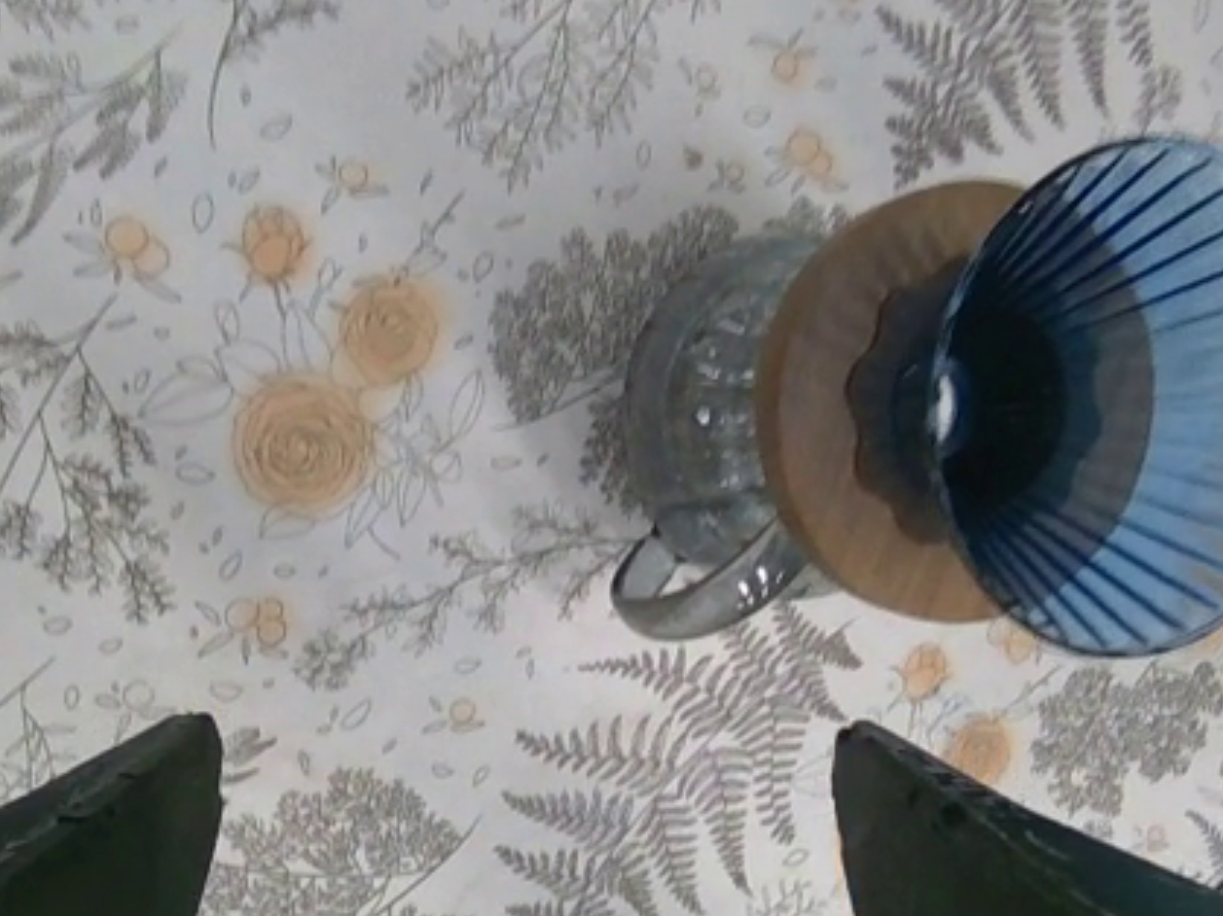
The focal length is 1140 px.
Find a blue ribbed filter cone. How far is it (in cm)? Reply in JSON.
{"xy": [1136, 354], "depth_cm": 25.1}
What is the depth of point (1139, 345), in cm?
25.0
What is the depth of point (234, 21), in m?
0.303
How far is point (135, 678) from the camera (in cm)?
32.3
